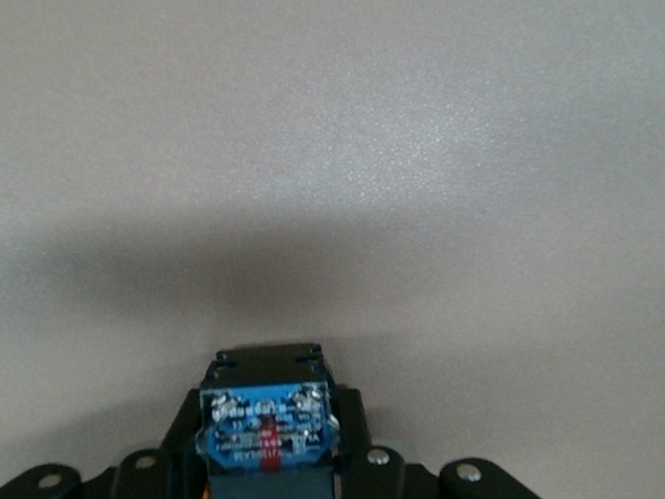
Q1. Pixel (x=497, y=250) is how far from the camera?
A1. 0.156 meters

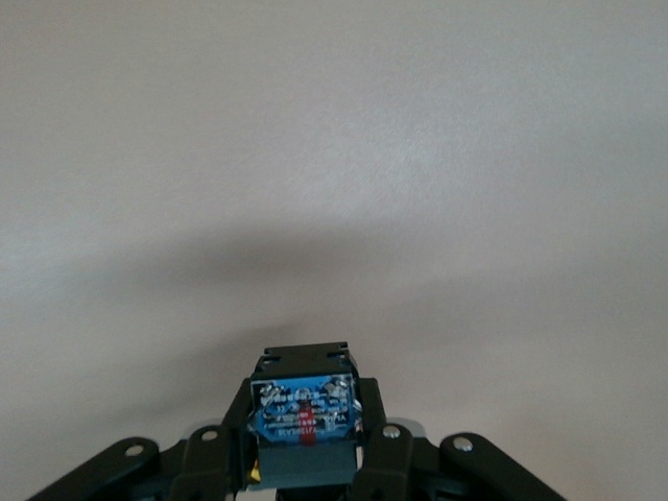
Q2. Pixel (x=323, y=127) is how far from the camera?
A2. 0.215 meters

